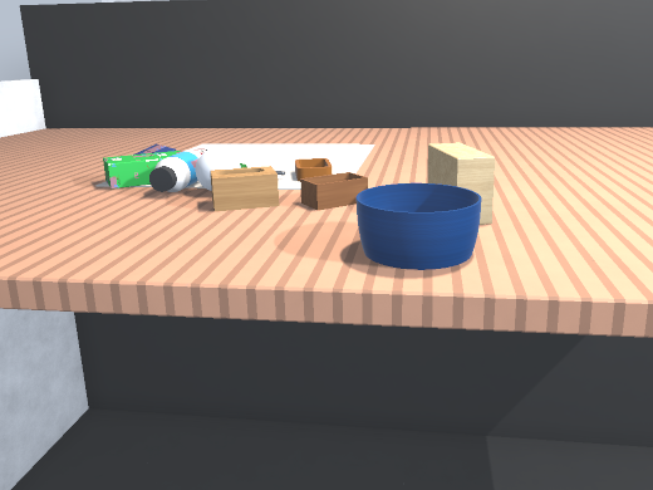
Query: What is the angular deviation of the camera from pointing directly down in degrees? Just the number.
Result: 71
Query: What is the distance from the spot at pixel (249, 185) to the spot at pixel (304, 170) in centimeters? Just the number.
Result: 14.0
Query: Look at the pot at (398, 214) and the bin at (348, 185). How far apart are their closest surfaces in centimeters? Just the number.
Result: 11.6
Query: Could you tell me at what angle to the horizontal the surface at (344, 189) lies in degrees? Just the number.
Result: 90
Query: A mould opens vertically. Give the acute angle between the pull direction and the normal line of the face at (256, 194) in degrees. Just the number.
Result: 90
